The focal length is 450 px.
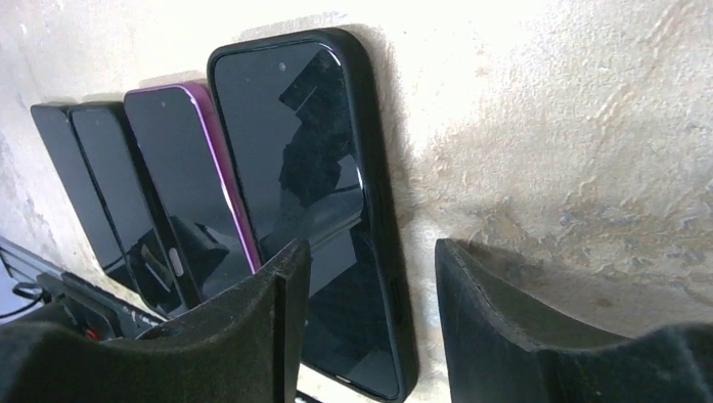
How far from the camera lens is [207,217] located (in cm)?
22.7

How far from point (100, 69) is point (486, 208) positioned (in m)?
0.23

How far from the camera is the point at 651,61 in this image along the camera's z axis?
0.307 ft

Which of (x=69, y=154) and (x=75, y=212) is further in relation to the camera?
(x=75, y=212)

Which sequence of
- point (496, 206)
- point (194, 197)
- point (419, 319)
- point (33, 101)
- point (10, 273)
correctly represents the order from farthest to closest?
point (10, 273) > point (33, 101) > point (194, 197) > point (419, 319) > point (496, 206)

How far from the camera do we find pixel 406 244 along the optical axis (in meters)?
0.16

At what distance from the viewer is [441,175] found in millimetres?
140

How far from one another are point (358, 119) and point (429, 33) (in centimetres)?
3.3

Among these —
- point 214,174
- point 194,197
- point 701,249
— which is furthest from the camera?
point 194,197

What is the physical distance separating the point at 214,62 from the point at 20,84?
273 mm

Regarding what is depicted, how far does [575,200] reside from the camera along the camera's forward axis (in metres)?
0.12

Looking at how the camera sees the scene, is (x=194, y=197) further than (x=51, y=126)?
No

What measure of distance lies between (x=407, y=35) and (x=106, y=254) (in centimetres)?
31.8

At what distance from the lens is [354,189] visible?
0.15 m

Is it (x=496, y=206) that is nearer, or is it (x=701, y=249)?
(x=701, y=249)

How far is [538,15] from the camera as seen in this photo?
0.10 meters

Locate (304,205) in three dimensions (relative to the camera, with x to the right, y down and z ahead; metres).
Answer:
(-0.020, 0.001, 0.170)

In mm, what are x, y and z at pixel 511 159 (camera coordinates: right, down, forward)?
(44, -12, 123)

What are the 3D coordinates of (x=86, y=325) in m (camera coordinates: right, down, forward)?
(-0.275, 0.127, 0.463)

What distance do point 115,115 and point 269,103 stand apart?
129 mm

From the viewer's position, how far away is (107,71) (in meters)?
0.25

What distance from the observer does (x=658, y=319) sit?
0.11 metres

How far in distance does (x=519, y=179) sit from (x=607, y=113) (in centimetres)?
2.9
